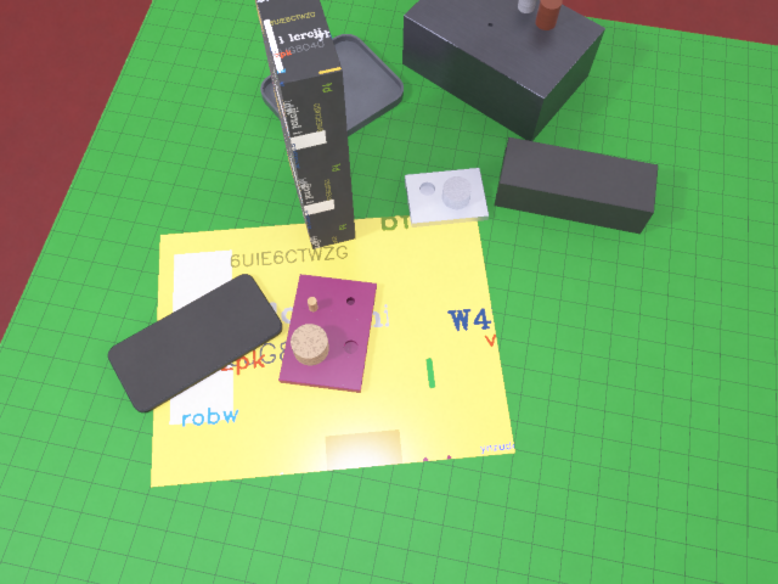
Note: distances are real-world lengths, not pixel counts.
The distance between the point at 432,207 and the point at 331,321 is 15.9 cm.
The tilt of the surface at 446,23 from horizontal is 0 deg.
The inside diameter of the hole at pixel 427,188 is 1.6 cm.
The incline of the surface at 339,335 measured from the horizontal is 1 deg.
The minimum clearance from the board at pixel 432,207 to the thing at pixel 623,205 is 0.9 cm.
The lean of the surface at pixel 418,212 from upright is 90 deg.
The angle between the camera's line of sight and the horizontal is 66 deg.
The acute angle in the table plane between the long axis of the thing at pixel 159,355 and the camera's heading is 56 deg.
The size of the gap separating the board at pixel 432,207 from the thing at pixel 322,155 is 5.8 cm.
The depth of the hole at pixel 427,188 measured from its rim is 0.6 cm.
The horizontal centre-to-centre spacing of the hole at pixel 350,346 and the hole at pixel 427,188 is 18.8 cm.
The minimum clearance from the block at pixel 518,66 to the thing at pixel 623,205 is 3.0 cm.
